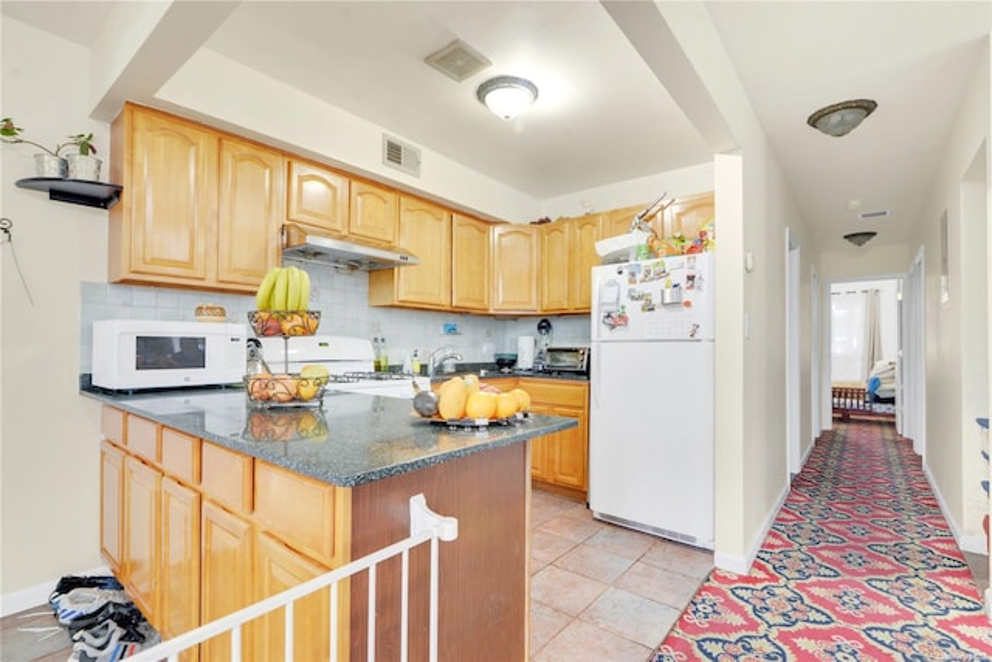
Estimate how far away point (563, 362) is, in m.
3.691
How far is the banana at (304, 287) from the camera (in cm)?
155.2
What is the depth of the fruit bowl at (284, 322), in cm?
150.1
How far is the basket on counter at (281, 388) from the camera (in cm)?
156.7
